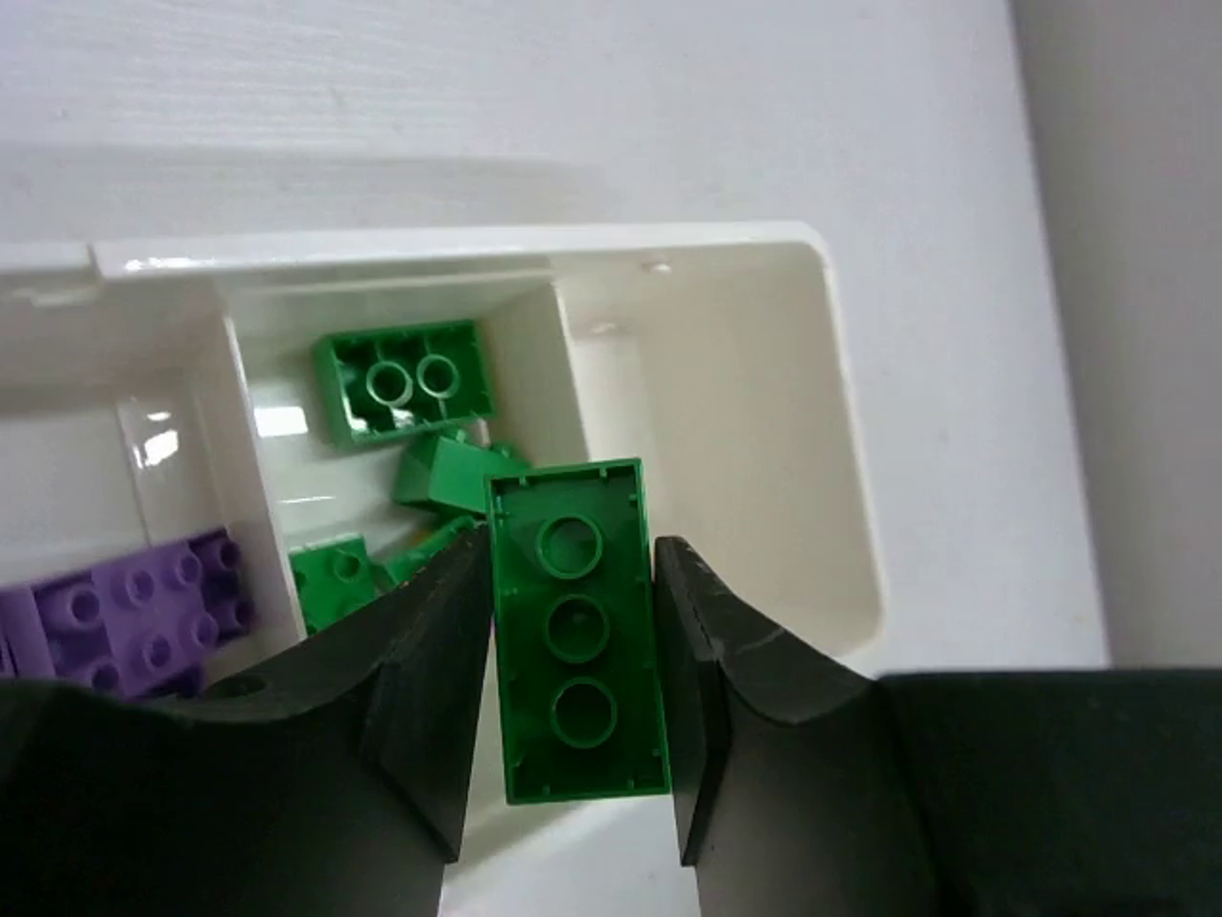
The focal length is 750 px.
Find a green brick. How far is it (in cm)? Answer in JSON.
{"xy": [583, 726], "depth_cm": 13.7}
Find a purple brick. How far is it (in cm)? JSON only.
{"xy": [128, 625], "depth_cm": 16.6}
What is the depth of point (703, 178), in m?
0.337
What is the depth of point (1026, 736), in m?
0.032
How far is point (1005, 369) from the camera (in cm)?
49.2
